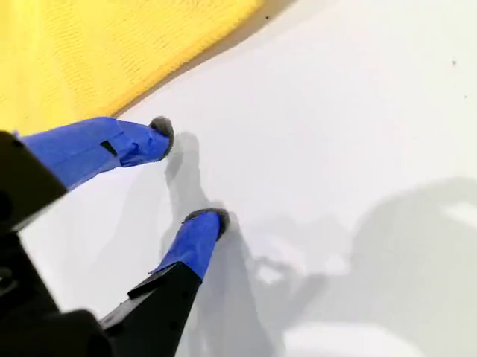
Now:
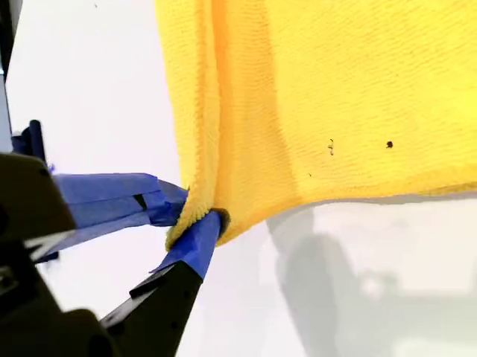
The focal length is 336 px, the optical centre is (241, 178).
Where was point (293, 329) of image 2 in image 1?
out of view
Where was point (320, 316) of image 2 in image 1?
out of view
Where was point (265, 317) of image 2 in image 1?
out of view
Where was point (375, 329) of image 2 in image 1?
out of view
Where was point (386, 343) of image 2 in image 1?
out of view
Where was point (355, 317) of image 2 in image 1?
out of view
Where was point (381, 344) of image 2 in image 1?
out of view
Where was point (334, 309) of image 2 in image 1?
out of view
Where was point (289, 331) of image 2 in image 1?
out of view
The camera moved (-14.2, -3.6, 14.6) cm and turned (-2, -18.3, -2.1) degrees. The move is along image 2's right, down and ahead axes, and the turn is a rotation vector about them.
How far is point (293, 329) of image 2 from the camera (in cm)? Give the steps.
Same point in image 1: out of view, so can't triangulate
Depth by eye ~ 14.8 cm
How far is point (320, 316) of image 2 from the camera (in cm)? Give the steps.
Same point in image 1: out of view, so can't triangulate
Depth by eye ~ 13.9 cm
